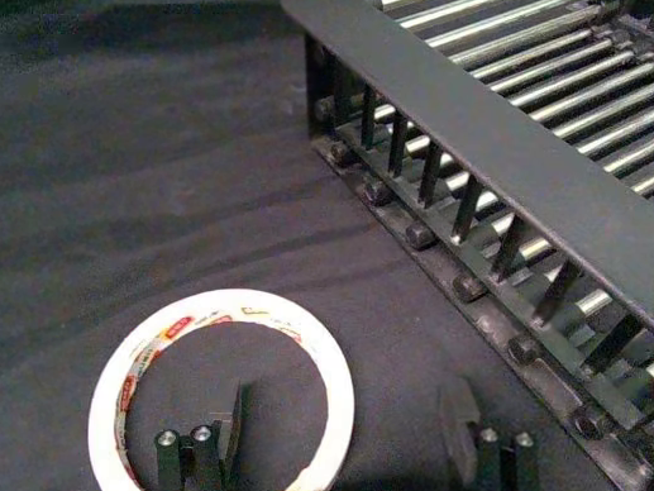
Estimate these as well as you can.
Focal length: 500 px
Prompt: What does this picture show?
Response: A roll of white tape lies on a dark cloth between two black gripper fingers, next to a black rack-like structure with shiny metal rods.

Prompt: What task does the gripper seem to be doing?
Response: Picking up a roll of tape

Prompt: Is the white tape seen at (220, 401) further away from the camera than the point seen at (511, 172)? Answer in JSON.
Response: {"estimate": true}

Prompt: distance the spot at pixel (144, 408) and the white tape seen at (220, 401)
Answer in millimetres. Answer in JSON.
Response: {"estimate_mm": 30}

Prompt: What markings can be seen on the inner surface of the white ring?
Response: It has printed markings in red and orange or yellow.

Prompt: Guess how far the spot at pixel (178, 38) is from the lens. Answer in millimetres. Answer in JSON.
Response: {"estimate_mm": 357}

